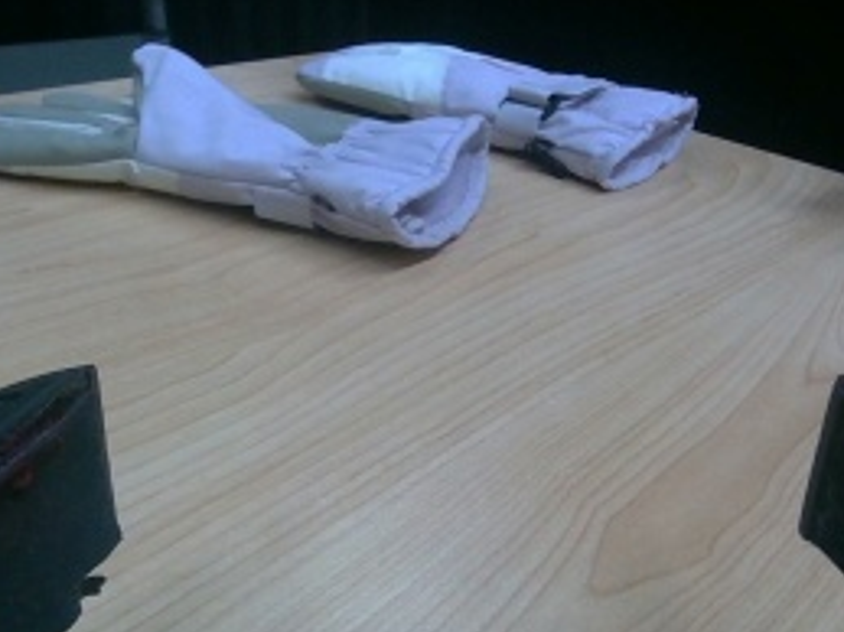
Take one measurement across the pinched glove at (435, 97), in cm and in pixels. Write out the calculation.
True size ≈ 24.0 cm
Endpoints: (302, 70), (678, 148)
Size in pixels = √((678 - 302)² + (148 - 70)²) = 384 px
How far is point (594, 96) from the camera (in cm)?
40.2
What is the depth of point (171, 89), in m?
0.328
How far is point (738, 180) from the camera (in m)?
0.394
